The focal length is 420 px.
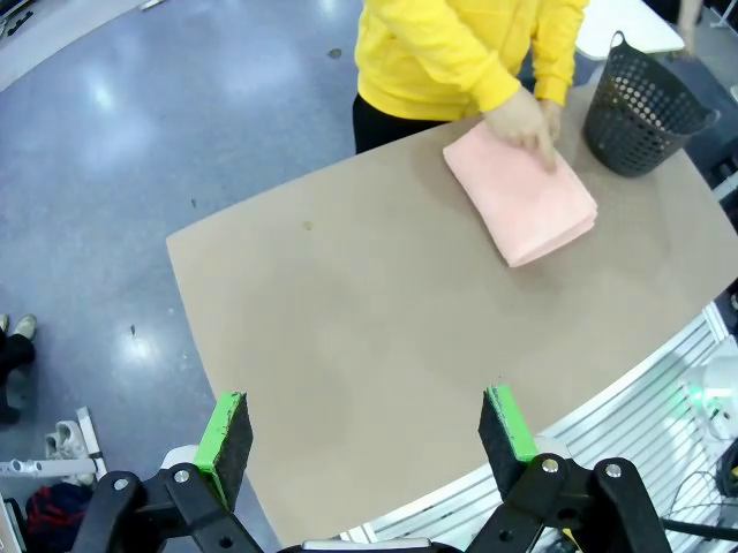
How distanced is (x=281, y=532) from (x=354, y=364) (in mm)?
300

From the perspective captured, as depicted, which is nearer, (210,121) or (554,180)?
(554,180)

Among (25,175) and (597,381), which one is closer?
(597,381)

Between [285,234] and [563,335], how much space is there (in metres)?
0.520

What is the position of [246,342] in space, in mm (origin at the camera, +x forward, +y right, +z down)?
(666, -201, 97)

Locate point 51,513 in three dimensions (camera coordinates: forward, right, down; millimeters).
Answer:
(1137, -1268, 920)

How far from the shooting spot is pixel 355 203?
2.454 feet

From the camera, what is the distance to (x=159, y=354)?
60.08 inches

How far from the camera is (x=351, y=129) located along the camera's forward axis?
6.132ft

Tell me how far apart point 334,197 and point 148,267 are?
126.4 centimetres

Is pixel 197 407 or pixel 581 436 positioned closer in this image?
pixel 581 436

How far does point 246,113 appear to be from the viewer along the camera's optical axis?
6.257 ft

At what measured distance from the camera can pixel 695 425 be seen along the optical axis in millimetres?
738

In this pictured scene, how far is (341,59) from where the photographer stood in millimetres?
2029

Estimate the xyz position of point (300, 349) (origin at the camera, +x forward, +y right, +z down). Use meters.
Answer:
(0.664, -0.109, 0.106)

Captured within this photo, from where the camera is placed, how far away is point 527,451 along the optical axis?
4.03 inches

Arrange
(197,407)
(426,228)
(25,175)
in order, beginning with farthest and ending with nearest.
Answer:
(25,175) > (197,407) > (426,228)

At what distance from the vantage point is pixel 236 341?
667mm

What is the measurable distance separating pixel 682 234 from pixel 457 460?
69.0 centimetres

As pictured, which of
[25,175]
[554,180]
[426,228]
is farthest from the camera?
[25,175]

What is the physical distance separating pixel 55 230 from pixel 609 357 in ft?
7.582

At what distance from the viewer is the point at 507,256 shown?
66.8cm

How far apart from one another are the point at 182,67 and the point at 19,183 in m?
1.212
